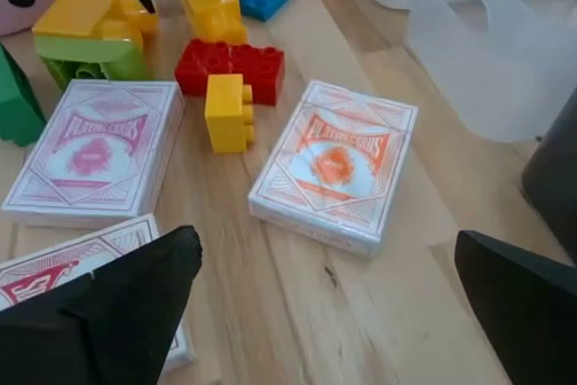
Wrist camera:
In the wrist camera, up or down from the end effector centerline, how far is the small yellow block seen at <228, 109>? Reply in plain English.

Move 0.02m up.

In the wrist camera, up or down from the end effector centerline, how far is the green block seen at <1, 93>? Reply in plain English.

Move 0.03m up.

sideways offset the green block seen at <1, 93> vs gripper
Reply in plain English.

0.17m left, approximately.

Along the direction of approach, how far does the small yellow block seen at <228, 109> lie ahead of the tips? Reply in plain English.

Approximately 0.10m.

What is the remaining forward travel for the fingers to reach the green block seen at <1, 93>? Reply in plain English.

Something like 0.11m.

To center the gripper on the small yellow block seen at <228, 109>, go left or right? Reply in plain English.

The answer is left.

